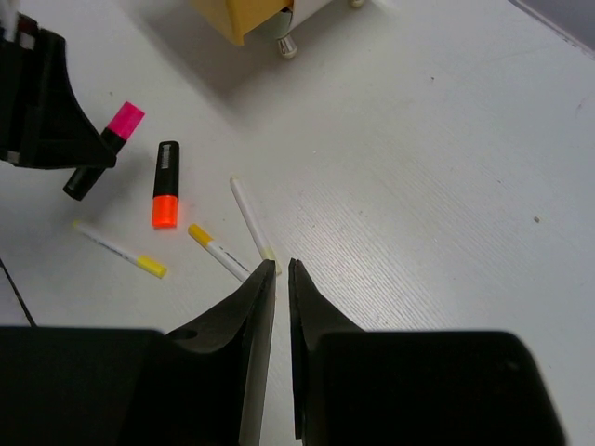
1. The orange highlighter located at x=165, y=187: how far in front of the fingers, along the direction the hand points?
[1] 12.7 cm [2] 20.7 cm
2
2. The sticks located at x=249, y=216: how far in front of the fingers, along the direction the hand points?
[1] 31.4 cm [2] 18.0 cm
2
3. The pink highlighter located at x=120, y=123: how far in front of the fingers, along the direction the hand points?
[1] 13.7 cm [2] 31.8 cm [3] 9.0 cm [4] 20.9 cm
4
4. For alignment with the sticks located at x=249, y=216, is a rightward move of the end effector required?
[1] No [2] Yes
1
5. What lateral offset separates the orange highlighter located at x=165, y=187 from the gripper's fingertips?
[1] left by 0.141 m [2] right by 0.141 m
1
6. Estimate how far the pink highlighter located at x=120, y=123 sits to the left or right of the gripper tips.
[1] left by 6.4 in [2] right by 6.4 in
1
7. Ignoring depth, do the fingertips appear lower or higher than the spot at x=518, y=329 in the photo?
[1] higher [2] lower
1
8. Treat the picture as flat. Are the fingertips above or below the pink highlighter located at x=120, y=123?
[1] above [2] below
2
